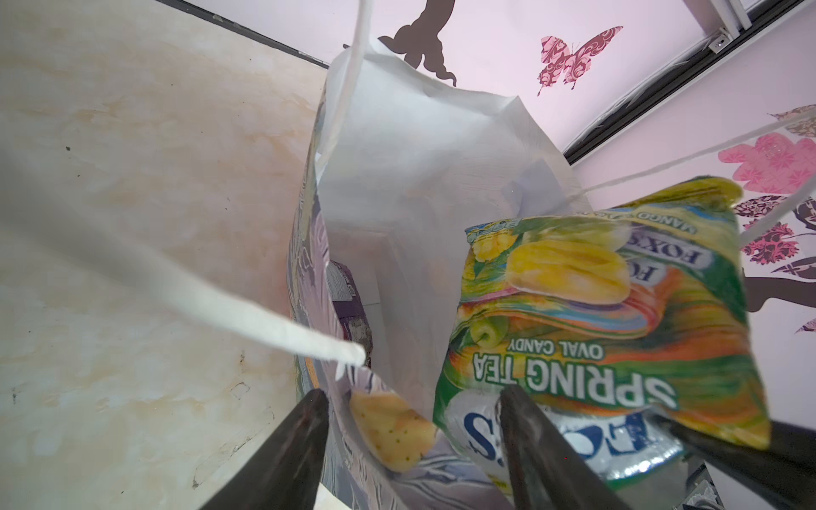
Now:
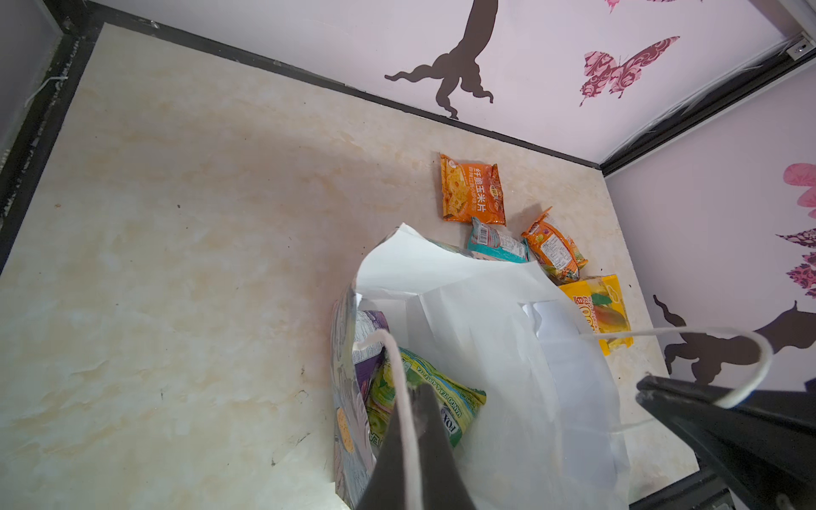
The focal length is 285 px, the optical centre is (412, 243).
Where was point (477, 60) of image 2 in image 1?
[439, 36]
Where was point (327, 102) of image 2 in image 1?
[277, 63]
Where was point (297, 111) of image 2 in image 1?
[241, 66]
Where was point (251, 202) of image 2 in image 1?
[177, 154]
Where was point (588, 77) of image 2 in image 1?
[544, 64]
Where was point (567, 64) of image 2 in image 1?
[524, 50]
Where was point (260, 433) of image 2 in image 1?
[176, 442]
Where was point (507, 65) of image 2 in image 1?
[468, 46]
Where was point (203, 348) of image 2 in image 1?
[92, 329]
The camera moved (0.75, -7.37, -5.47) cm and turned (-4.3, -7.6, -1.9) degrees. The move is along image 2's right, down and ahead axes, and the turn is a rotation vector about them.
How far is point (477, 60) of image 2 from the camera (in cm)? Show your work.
Match in image 1: (439, 36)
Lens distortion: small, but non-square pixels can throw off triangulation
Estimated depth ≈ 56.5 cm
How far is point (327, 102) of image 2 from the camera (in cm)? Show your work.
Match in image 1: (277, 63)
Lens distortion: small, but non-square pixels can throw off triangulation
Estimated depth ≈ 51.5 cm
